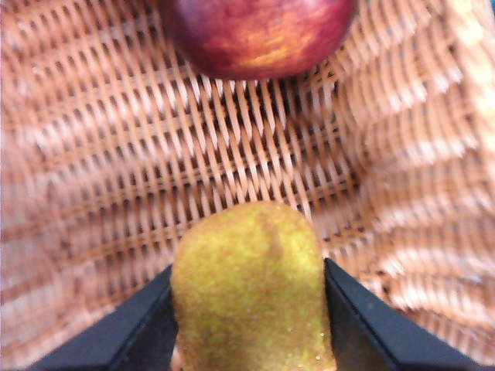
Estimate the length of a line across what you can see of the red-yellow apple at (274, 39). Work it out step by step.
Physical size ≈ 5.7 cm
Endpoints: (174, 39), (343, 39)
Apparent size = 343 − 174 = 169 px
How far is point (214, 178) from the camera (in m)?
0.159
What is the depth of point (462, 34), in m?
0.101
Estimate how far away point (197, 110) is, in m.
0.155
